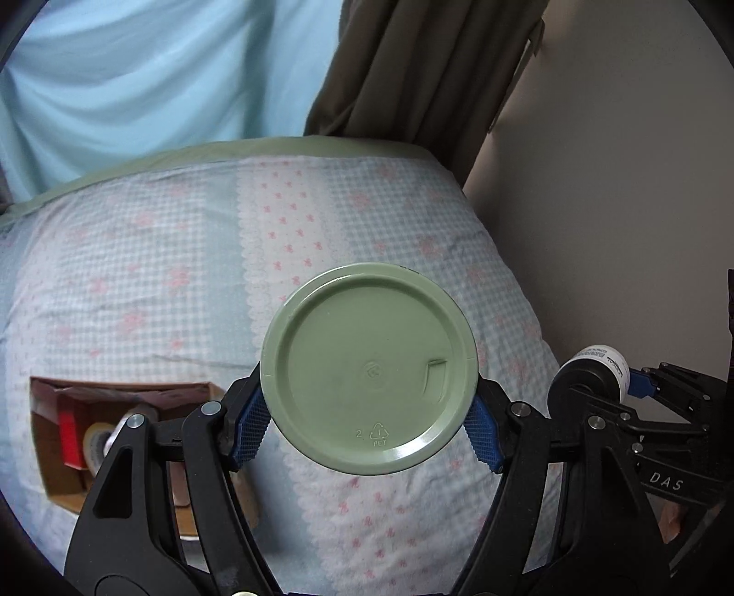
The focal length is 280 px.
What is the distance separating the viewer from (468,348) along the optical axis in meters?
0.090

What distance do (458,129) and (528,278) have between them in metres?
0.454

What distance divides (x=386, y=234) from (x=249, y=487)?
443 millimetres

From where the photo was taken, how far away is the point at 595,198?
436mm

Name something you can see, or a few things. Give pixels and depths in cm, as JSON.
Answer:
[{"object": "green jar", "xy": [369, 369], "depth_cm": 8.9}]

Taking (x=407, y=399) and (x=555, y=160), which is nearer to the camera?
(x=407, y=399)

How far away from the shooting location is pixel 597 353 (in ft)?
0.451

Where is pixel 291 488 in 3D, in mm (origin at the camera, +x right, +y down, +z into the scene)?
(-93, 258, 271)

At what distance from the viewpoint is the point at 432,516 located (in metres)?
0.276

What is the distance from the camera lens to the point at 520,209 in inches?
25.42

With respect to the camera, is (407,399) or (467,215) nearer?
(407,399)

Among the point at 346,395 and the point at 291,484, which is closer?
the point at 346,395

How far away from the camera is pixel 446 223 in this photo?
55.2 centimetres

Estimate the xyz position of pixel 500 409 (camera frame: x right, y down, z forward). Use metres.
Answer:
(0.045, 0.043, 0.081)

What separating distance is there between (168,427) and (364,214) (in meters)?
0.476

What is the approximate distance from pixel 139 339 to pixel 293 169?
41.7cm

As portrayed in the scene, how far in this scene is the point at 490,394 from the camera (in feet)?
0.290

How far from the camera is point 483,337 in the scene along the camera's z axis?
1.423ft
